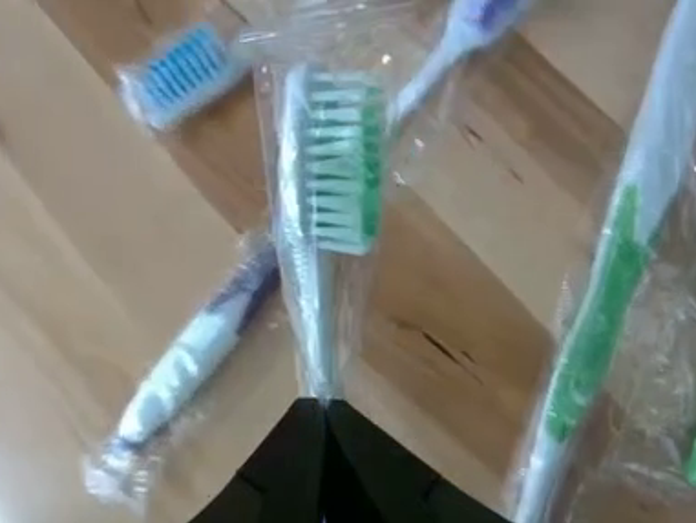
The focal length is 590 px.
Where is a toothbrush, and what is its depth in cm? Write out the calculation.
Position in the image: (656, 161)
Opposite edges: (596, 255), (644, 271)
Apparent size = √((644 − 596)² + (271 − 255)²) = 51 px
Actual size ≈ 1.1 cm
Distance = focal length × actual size / apparent size = 590 × 1.1 / 51 = 12.7 cm
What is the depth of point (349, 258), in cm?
16.5
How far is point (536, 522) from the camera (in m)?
0.15
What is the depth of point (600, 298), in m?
0.14
